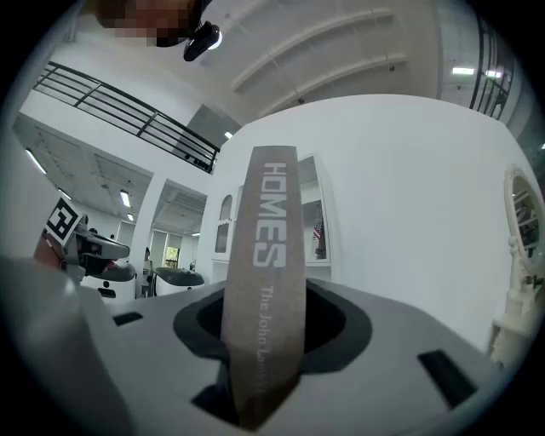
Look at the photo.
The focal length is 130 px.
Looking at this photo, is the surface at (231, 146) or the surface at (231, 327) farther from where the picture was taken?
surface at (231, 146)
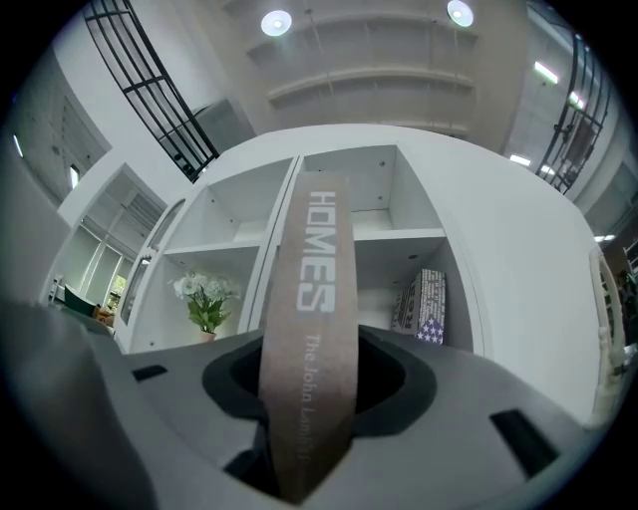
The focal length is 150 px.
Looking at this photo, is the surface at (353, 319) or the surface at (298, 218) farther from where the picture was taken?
surface at (298, 218)
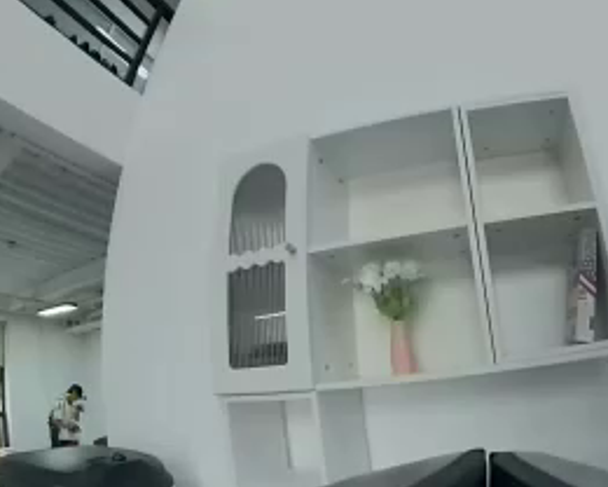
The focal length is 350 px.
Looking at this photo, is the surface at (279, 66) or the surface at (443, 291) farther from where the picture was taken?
surface at (279, 66)
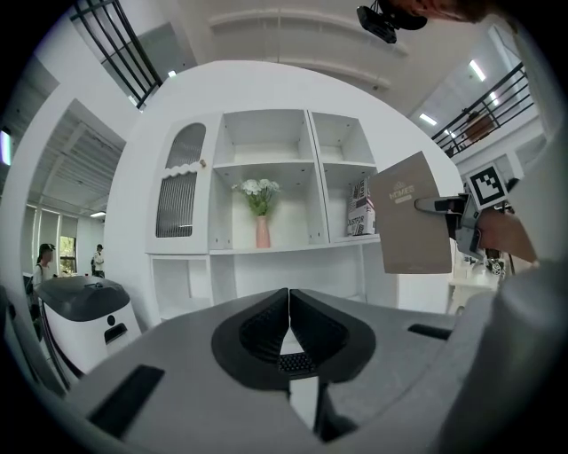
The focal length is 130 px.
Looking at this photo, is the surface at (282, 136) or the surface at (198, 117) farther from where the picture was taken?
surface at (282, 136)
